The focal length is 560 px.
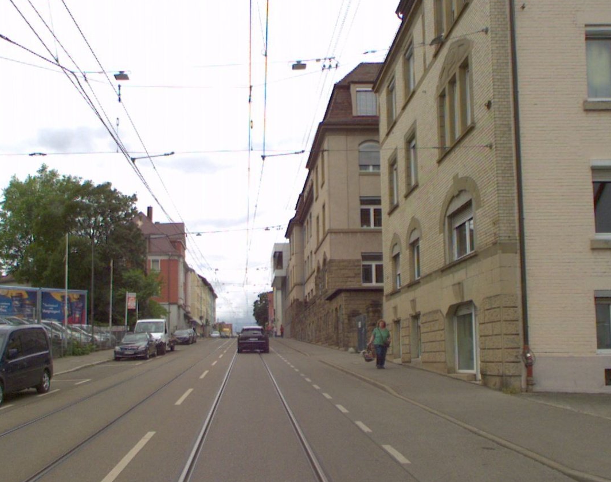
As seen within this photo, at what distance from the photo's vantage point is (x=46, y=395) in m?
12.5

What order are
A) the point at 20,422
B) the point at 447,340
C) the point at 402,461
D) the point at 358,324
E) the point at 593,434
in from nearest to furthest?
the point at 402,461 < the point at 593,434 < the point at 20,422 < the point at 447,340 < the point at 358,324

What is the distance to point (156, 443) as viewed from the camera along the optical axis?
7.12 meters

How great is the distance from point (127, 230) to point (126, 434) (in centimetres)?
4556

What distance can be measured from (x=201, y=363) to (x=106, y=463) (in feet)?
58.2

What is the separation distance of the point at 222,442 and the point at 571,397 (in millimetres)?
8117

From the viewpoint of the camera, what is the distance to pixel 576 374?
13.0 metres

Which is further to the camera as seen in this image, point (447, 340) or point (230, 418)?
point (447, 340)

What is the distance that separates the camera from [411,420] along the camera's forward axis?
9.23 meters

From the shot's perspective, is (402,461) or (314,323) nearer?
(402,461)

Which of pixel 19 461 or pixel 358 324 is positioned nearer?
pixel 19 461

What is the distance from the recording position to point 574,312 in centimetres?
1328

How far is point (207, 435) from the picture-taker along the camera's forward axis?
7.58 m

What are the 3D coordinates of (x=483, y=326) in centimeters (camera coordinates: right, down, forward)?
(446, 221, 1456)

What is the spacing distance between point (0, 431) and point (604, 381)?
1253 cm

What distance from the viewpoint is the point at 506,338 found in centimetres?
1295

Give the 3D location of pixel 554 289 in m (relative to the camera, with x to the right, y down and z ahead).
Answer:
(5.60, 1.17, 13.35)

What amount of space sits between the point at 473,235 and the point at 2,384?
1177cm

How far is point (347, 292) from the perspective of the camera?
33410 mm

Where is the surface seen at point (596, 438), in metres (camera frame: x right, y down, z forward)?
(3.80, 2.60, 7.47)

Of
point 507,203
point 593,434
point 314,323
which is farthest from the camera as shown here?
point 314,323

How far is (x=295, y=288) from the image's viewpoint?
65.4 metres

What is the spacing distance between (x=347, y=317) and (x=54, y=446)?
88.5ft
